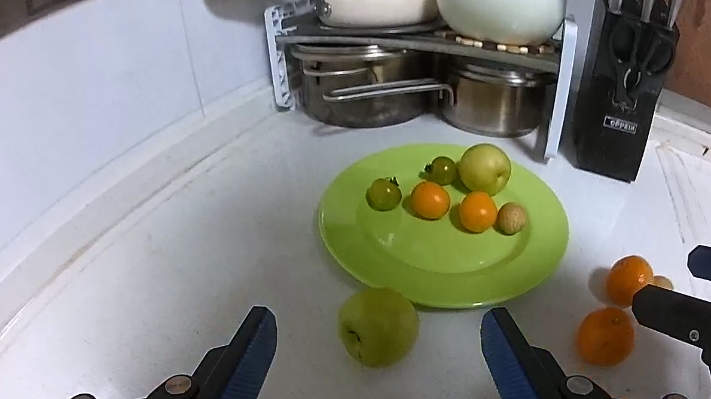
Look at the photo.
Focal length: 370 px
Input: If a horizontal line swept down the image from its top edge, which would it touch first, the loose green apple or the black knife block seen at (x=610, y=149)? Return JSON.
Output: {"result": "the black knife block"}
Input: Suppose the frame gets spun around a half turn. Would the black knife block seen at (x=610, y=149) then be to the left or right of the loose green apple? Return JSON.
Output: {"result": "left"}
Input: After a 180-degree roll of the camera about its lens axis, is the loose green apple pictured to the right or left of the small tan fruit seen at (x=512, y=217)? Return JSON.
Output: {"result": "right"}
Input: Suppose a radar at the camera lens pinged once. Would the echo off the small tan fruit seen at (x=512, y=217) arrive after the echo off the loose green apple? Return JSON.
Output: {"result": "yes"}
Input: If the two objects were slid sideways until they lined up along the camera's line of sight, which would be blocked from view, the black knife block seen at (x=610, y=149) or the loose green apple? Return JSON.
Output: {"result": "the black knife block"}
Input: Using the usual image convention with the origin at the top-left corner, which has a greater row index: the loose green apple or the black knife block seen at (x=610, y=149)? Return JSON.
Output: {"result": "the loose green apple"}
